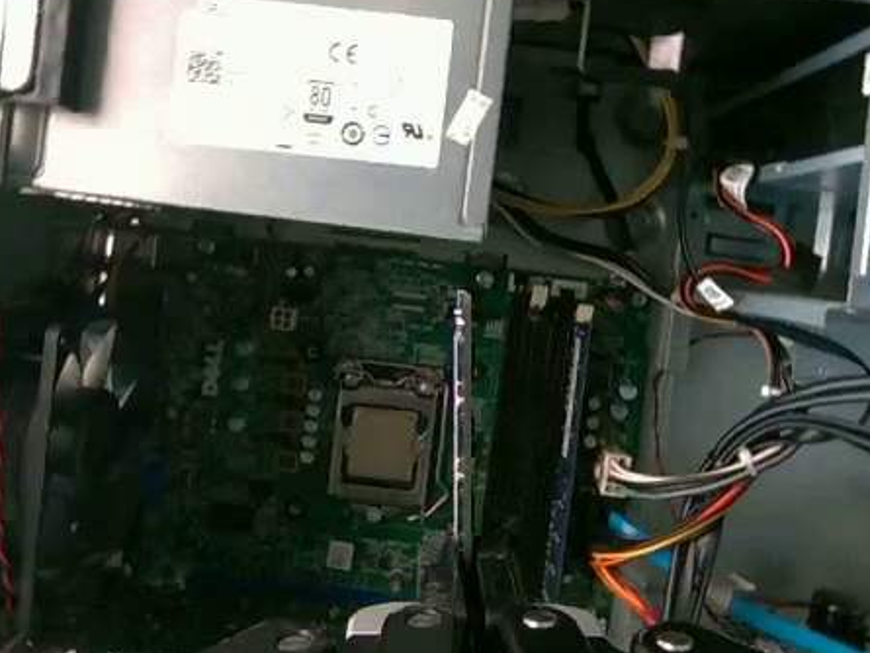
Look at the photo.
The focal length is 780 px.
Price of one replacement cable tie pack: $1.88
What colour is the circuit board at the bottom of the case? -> The circuit board is green.
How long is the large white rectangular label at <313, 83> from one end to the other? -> Approximately 0.078 meters.
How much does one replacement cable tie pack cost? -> One replacement cable tie pack costs $1.88.
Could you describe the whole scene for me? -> An open computer case is seen from above, with a metal power supply at the top left and a motherboard with an exposed processor below it. A gripper reaches in from the bottom holding a thin memory stick beside the memory slots. Bundles of black, white, red, orange and yellow cables run along the right side.
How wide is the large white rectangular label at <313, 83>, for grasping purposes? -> Approximately 0.042 meters.
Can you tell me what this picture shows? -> It shows the inside of an open desktop computer, with a gripper at the bottom edge holding a thin memory stick over the motherboard.
